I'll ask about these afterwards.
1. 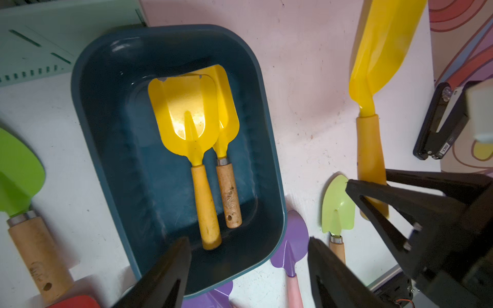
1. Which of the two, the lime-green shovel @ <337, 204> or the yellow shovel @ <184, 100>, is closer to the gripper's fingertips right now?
The yellow shovel
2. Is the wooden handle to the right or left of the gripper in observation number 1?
Left
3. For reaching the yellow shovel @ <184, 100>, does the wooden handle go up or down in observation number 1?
Up
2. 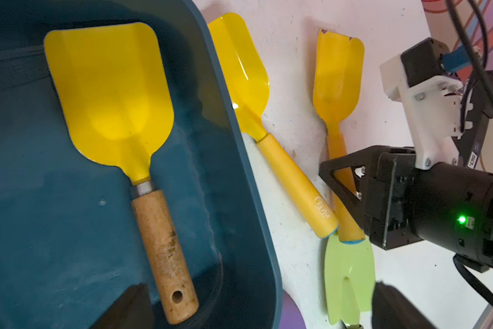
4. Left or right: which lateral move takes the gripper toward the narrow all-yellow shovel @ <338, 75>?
Right
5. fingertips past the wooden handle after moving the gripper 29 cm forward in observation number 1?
Yes
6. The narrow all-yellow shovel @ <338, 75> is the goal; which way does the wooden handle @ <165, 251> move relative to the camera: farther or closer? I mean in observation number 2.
Farther
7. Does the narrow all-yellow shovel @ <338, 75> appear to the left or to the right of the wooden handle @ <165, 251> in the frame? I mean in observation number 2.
Right
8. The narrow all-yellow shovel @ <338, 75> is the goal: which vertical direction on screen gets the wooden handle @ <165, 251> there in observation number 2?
Up
